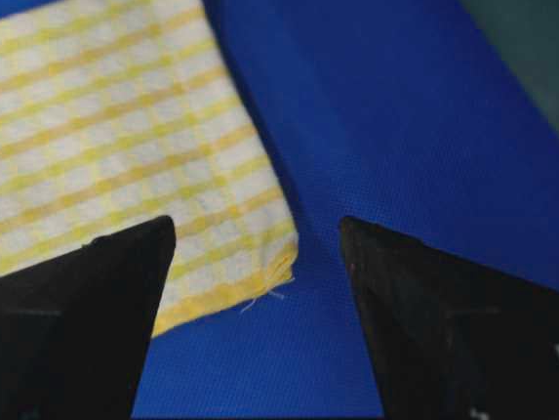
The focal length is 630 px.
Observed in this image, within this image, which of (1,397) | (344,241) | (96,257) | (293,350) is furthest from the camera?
(293,350)

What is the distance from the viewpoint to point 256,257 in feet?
0.75

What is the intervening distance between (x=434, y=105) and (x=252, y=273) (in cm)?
10.1

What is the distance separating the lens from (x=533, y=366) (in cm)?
8.0

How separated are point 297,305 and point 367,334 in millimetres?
96

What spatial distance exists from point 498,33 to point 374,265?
181mm

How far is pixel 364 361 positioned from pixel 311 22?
140 mm

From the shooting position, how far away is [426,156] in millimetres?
249

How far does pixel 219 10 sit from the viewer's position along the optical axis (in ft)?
0.88

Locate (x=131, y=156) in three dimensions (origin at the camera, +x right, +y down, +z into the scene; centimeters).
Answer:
(-5.7, -2.0, 24.1)

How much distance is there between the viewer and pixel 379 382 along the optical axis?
0.13 meters

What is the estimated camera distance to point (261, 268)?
8.97 inches

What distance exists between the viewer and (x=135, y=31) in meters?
0.26

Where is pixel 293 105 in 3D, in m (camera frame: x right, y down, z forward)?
(0.005, -0.042, 0.254)

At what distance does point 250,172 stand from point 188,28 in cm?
6.8

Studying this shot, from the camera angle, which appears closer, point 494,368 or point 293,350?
point 494,368

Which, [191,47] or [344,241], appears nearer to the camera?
[344,241]

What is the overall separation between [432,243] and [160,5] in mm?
147

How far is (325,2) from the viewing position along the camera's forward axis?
0.27m

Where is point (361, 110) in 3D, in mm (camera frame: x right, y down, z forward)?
(33, -40, 254)

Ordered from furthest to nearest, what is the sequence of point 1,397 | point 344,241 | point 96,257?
point 344,241
point 96,257
point 1,397

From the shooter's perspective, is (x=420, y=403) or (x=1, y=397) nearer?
(x=1, y=397)

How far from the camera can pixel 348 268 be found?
147mm
